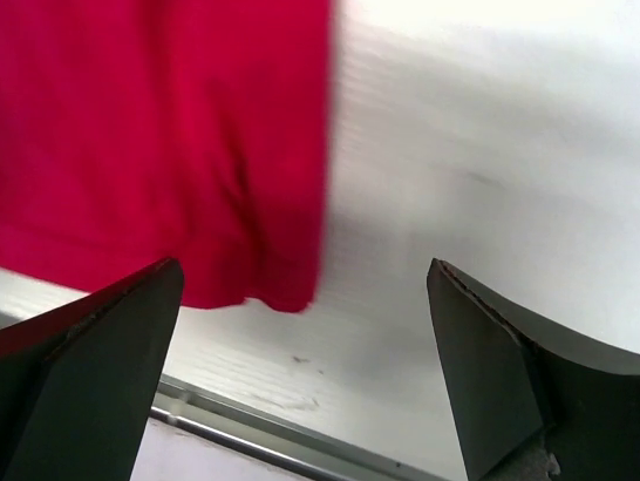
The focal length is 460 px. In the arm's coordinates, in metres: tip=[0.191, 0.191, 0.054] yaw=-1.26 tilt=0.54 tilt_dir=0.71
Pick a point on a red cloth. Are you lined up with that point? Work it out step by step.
Red cloth: pixel (140, 73)
Going straight down, the gripper lands at: (331, 223)
Gap right in the picture ≈ -0.074 m
Gap up in the picture ≈ 0.057 m
Picture right, in the arm's axes = (cos(yaw), sin(yaw)) = (cos(-1.26), sin(-1.26)) = (0.306, -0.952)
Picture up, in the arm's axes = (-sin(yaw), cos(yaw)) = (0.952, 0.306)
Move = gap right × picture right + gap up × picture up = -0.074 × (0.306, -0.952) + 0.057 × (0.952, 0.306) = (0.032, 0.088) m
New position = tip + move = (0.191, 0.191) + (0.032, 0.088) = (0.223, 0.279) m
Length of the move = √(0.032² + 0.088²) = 0.094 m
Lined up (within 0.02 m)? 0.094 ≥ 0.02, so no
